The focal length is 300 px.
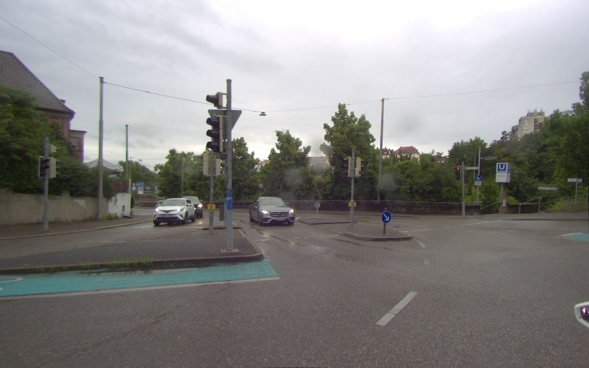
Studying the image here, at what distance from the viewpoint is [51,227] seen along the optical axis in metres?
13.9

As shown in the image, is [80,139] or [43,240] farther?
[80,139]

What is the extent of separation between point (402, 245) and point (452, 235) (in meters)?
2.80

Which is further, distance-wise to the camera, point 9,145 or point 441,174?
point 441,174

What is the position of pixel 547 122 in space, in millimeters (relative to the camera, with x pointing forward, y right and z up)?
(25598, 21283, 5215)

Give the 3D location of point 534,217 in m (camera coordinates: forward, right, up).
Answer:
(14.92, 11.73, -1.51)

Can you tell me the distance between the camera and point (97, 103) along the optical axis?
1933 centimetres

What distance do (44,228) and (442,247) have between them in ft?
51.1

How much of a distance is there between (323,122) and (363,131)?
4.06 m

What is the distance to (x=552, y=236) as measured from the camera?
381 inches

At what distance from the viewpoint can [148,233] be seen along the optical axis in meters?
11.4

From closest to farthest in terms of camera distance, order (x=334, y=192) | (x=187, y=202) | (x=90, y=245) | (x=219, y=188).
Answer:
(x=90, y=245), (x=187, y=202), (x=334, y=192), (x=219, y=188)

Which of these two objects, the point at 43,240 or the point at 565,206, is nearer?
the point at 43,240

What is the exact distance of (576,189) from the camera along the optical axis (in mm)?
21018

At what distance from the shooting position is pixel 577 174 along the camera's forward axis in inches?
807

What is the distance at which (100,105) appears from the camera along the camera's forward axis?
1950cm

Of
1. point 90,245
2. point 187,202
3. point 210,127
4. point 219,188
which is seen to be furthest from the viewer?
point 219,188

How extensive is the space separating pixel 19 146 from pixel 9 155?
20.9 inches

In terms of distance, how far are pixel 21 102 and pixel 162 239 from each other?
12.6 metres

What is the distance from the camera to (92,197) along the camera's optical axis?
1950 cm

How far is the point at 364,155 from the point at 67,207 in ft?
73.9

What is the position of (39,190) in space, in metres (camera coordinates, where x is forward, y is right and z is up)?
(15.89, -13.54, -0.20)

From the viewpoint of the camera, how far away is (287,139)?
37963 millimetres
